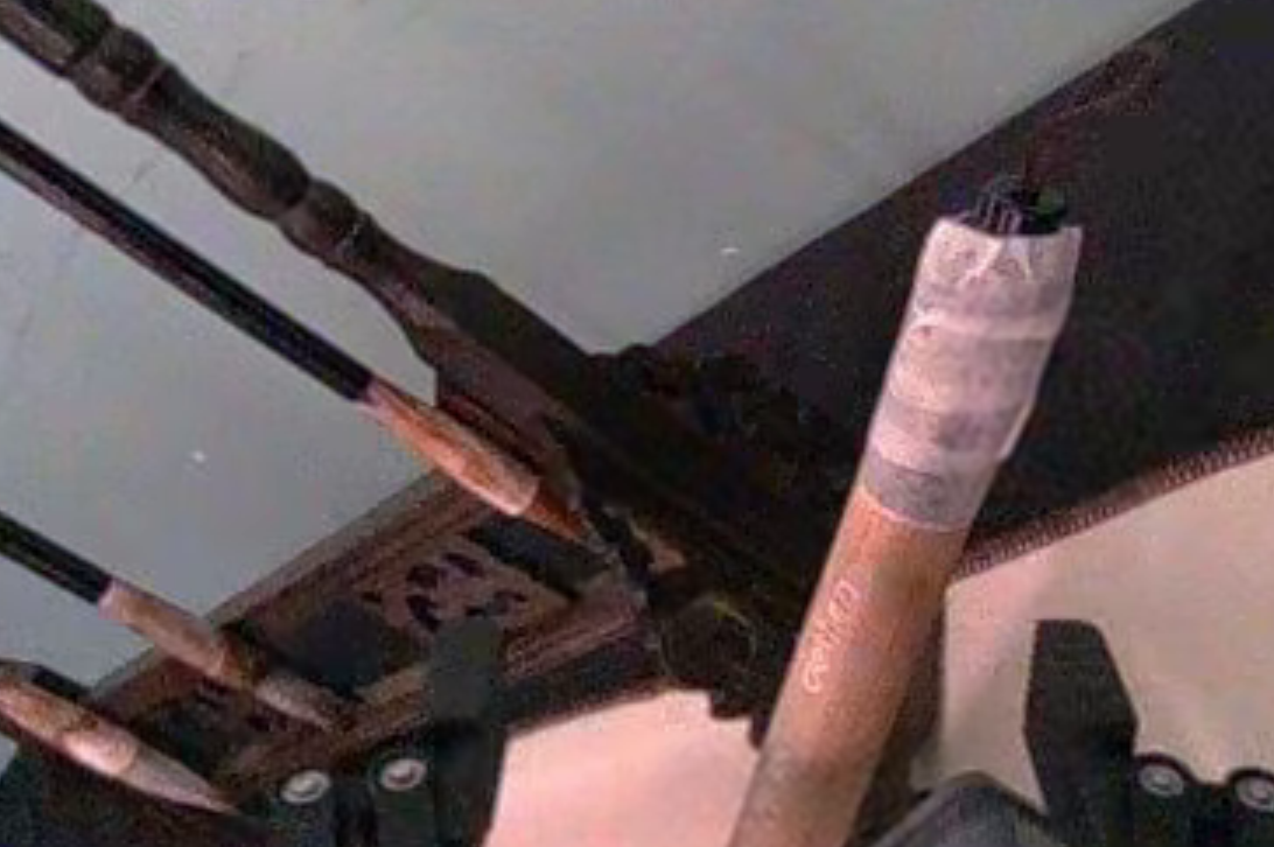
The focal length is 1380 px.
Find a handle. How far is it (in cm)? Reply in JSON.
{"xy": [862, 575], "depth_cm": 14.6}
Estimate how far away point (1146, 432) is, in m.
0.290
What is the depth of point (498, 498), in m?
0.256
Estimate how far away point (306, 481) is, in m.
0.617
